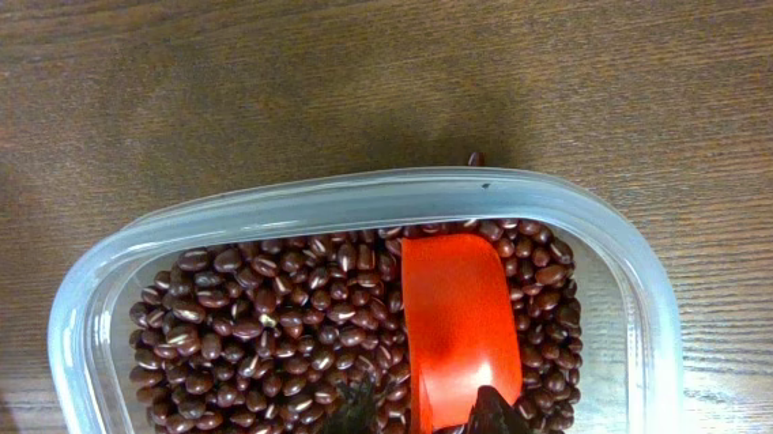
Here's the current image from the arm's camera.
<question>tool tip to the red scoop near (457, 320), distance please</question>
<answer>2.6 cm</answer>
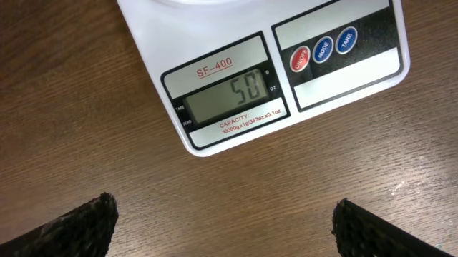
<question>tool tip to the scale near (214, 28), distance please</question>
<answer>10.4 cm</answer>
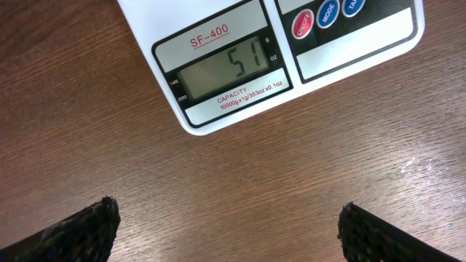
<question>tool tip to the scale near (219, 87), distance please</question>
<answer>7.8 cm</answer>
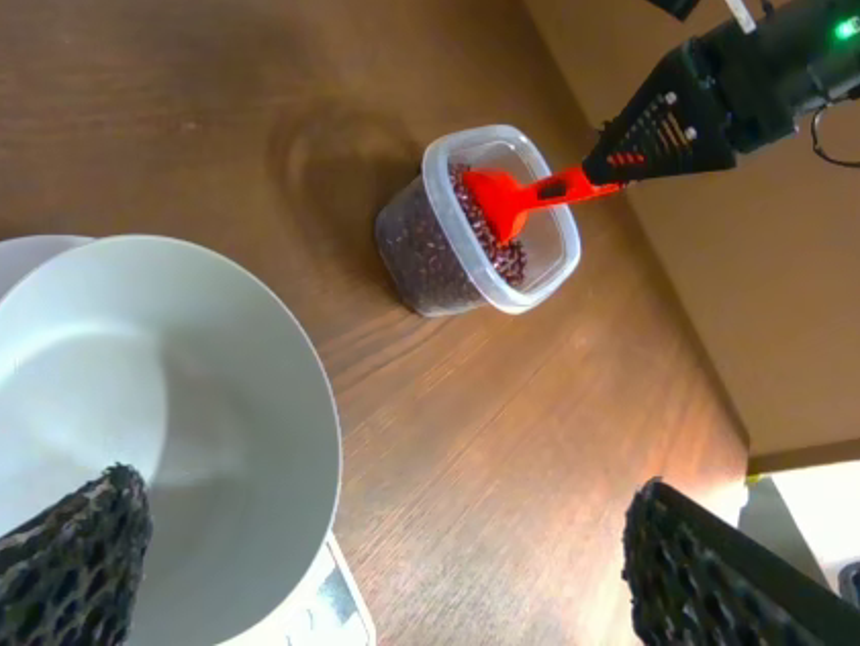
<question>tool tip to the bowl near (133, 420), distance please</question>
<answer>15.9 cm</answer>
